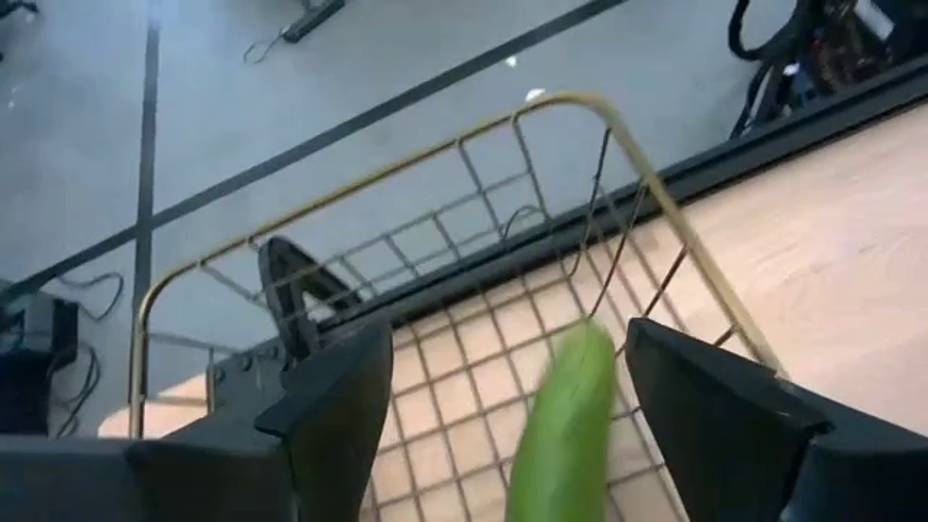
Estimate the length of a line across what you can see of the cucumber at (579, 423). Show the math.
True size ≈ 3.4 cm
Endpoints: (526, 419), (609, 426)
Apparent size = sqrt((609 - 526)^2 + (426 - 419)^2) = 83 px
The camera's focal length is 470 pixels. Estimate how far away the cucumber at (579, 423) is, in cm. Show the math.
Depth = focal length * true size / apparent size = 470 * 3.4 / 83 = 19.3 cm
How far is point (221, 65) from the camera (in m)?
2.020
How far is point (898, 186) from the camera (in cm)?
25.5
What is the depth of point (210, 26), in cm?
217.5
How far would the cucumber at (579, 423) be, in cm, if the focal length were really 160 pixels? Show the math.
Depth = focal length * true size / apparent size = 160 * 3.4 / 83 = 6.6 cm
